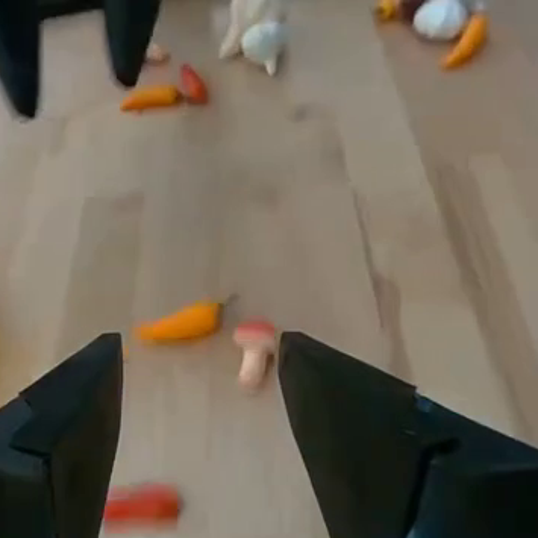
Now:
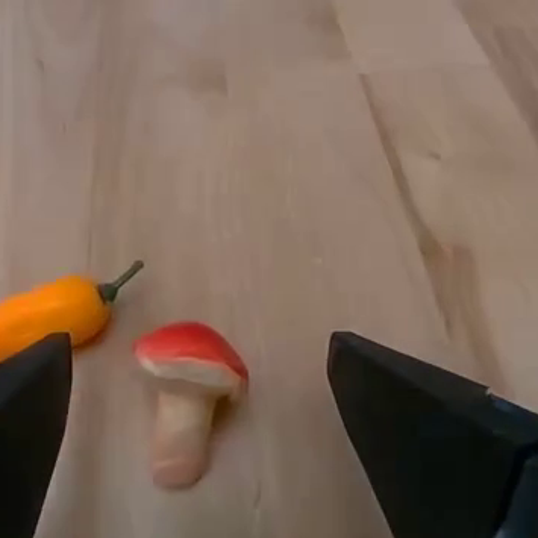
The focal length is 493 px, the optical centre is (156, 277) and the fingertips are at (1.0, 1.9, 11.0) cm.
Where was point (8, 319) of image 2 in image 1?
[177, 320]
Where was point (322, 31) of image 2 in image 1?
[333, 163]
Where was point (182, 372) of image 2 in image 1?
[253, 340]
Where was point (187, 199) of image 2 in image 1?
[256, 260]
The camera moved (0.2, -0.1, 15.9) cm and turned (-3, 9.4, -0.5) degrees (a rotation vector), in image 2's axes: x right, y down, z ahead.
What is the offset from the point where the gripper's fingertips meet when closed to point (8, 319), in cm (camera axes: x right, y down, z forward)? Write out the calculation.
Same point in image 1: (177, 320)
Lens distortion: small
Corrected for the turn = (177, 320) rotated by (3, -9.4, 0.5) degrees = (96, 294)
Shift in x = 96 - 8 = 88 px
Pixels from centre = 96 - 156 = -60 px
Depth = (focal length * move right - pixels from centre * move ahead) / shift = (493 * 0.2 - (-60) * 15.9) / 88 = (98.6 - (-954)) / 88 = 1052.6 / 88 = 12.0 cm
Right of the camera = (x - centre x) * depth / focal length = (8 - 156) * 12.0 / 493 = -3.6 cm
Down from the camera = (y - centre y) * depth / focal length = (319 - 277) * 12.0 / 493 = 1.0 cm
Offset = (right, down, depth) - fingertips = (-3.6, 1.0, 12.0) - (1.0, 1.9, 11.0) = (-4.6, -0.9, 1.0) cm
If I closed now, would that point be between the fingertips? maybe
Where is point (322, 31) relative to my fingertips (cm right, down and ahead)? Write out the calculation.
Same point in image 1: (333, 163)
Lens distortion: small
Corrected for the turn = (333, 163) rotated by (3, -9.4, 0.5) degrees = (249, 142)
Shift in y = 142 - 31 = 111 px
Pixels from centre = 142 - 277 = -135 px
Depth = (focal length * move down - pixels from centre * move ahead) / shift = (493 * (-0.1) - (-135) * 15.9) / 111 = (-49.3 - (-2146.5)) / 111 = 2097.2 / 111 = 18.9 cm
Right of the camera ≈ 6.4 cm
Down from the camera ≈ -9.6 cm
Offset = (right, down, depth) - fingertips = (6.4, -9.6, 18.9) - (1.0, 1.9, 11.0) = (5.4, -11.5, 7.9) cm
If I closed now, would that point be between the fingertips? no
